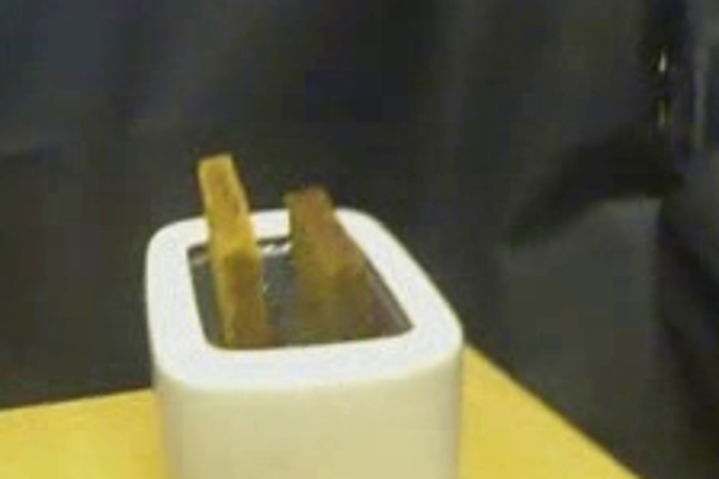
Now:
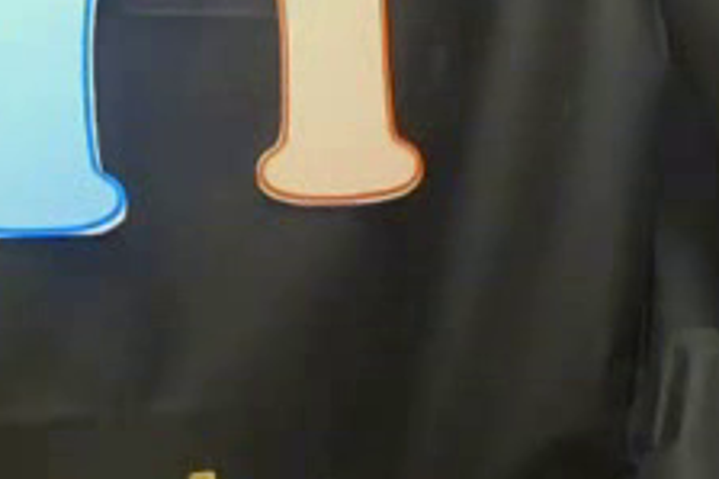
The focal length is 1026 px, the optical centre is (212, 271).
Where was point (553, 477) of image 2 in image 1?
[589, 188]
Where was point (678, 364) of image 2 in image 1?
[714, 60]
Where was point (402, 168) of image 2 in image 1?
out of view
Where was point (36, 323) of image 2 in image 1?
out of view
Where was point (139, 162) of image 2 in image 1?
out of view
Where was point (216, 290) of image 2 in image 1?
out of view
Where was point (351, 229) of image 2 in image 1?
out of view
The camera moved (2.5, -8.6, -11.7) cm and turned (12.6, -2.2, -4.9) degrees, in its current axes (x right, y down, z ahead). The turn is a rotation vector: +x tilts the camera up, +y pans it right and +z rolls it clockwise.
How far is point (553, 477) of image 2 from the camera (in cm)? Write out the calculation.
Same point in image 1: (589, 188)
Lens distortion: too large to triangulate
Depth: about 103.0 cm
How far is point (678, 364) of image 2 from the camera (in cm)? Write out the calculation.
Same point in image 1: (714, 60)
Lens distortion: too large to triangulate
Depth: about 94.0 cm
